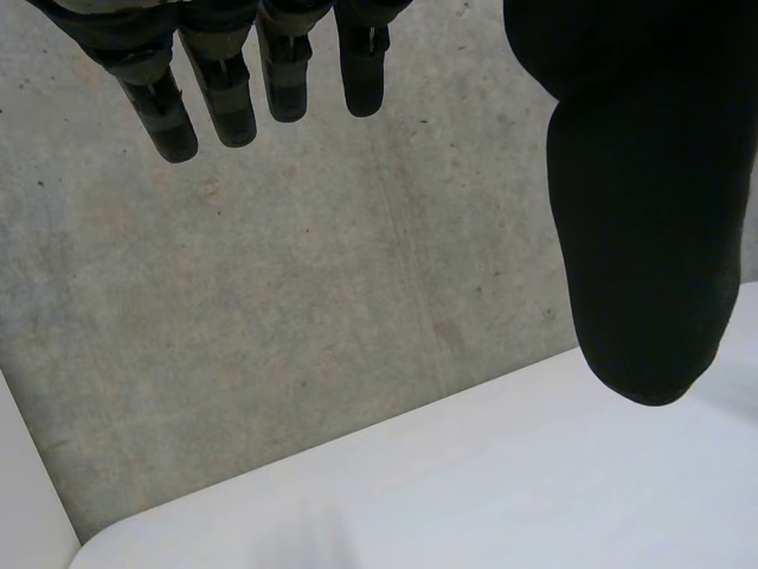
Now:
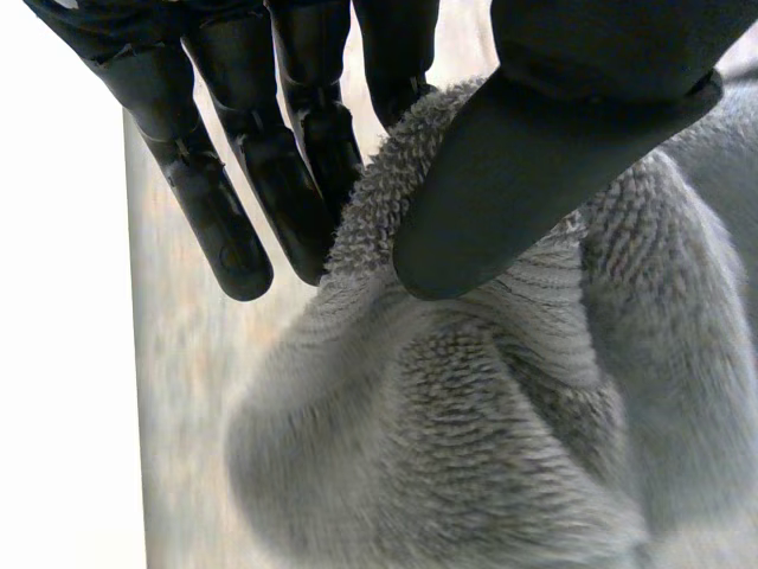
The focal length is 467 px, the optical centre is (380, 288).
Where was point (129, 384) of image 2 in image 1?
out of view
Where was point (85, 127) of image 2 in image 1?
out of view
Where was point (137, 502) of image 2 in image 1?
[6, 393]
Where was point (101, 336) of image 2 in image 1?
out of view
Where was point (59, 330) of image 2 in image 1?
out of view
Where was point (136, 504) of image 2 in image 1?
[5, 395]
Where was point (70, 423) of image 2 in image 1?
out of view
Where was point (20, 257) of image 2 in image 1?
out of view
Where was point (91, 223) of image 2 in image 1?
out of view
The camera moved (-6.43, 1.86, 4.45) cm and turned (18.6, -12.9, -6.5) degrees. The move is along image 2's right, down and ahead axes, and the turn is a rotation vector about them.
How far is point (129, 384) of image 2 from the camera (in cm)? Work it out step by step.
Same point in image 1: out of view, so can't triangulate
Depth by eye ≈ 61.8 cm
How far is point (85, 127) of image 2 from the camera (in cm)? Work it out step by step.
Same point in image 1: out of view, so can't triangulate
Depth by eye ≈ 64.4 cm
